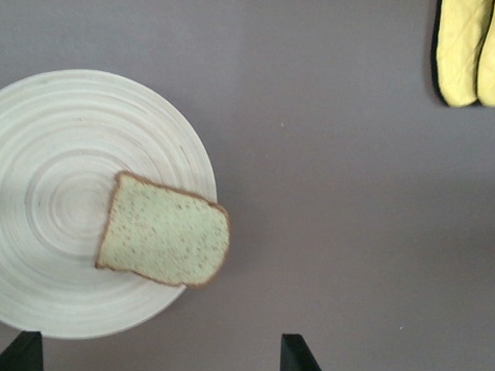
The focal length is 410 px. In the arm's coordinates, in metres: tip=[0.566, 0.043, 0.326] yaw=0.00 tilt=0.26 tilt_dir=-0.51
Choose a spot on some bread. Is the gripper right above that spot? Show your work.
Bread: pixel (166, 236)
Going straight down, the gripper lands at: (116, 189)
Offset right in the image ≈ 0.051 m
Offset up in the image ≈ -0.054 m
Image right, in the arm's axes = (cos(yaw), sin(yaw)) = (cos(0.00), sin(0.00)) = (1.000, 0.000)
Image up, in the arm's axes = (-sin(yaw), cos(yaw)) = (0.000, 1.000)
Move = offset right × image right + offset up × image up = 0.051 × (1.000, 0.000) + (-0.054) × (0.000, 1.000) = (0.051, -0.054) m
Target = tip + move = (0.566, 0.043) + (0.051, -0.054) = (0.617, -0.011) m
Length of the move = √(0.051² + (-0.054)²) = 0.074 m
Lined up (within 0.02 m)? 0.074 ≥ 0.02, so no
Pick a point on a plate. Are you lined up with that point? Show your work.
Plate: pixel (22, 184)
Going straight down, the gripper lands at: (116, 189)
Offset right in the image ≈ -0.101 m
Offset up in the image ≈ 0.010 m
Image right, in the arm's axes = (cos(yaw), sin(yaw)) = (cos(0.00), sin(0.00)) = (1.000, 0.000)
Image up, in the arm's axes = (-sin(yaw), cos(yaw)) = (0.000, 1.000)
Move = offset right × image right + offset up × image up = -0.101 × (1.000, 0.000) + 0.010 × (0.000, 1.000) = (-0.101, 0.010) m
Target = tip + move = (0.566, 0.043) + (-0.101, 0.010) = (0.465, 0.053) m
Length of the move = √((-0.101)² + 0.010²) = 0.101 m
Lined up (within 0.02 m)? 0.101 ≥ 0.02, so no
